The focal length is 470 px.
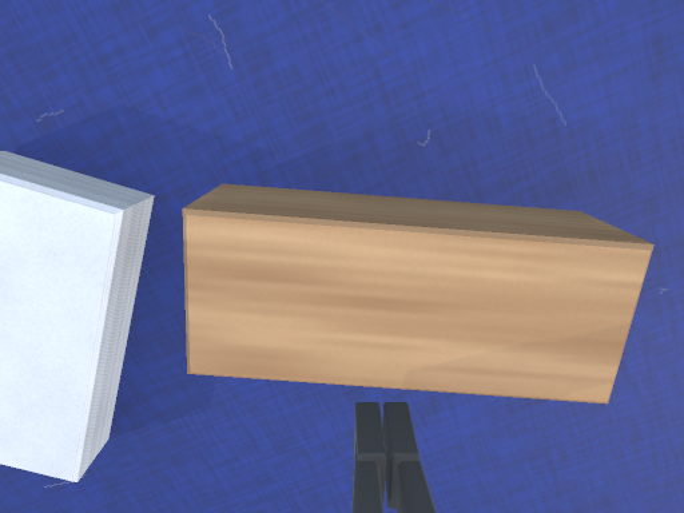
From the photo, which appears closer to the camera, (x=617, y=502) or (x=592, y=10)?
(x=592, y=10)

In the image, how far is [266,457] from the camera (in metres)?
0.160

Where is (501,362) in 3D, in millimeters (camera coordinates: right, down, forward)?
(37, 24, 108)

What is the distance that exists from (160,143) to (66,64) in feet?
0.099

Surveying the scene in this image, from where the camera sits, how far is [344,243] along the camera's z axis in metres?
0.100

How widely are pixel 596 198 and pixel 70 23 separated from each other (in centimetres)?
14.8

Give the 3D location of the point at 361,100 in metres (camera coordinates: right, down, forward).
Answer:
(0.005, -0.041, 0.125)

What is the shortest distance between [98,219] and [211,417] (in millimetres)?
77

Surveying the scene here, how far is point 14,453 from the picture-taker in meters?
0.134

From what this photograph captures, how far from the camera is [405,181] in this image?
0.131m

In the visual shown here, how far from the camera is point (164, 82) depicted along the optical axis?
0.406 feet

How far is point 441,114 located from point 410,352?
0.208 ft

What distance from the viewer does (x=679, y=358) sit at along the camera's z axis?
0.482 feet

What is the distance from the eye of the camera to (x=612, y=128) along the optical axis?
0.126m

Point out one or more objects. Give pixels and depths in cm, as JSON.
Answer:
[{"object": "block", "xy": [408, 293], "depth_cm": 10.3}]

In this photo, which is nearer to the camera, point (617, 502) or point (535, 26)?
point (535, 26)

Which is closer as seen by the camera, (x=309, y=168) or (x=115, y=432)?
(x=309, y=168)

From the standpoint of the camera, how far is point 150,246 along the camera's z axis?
13.7cm
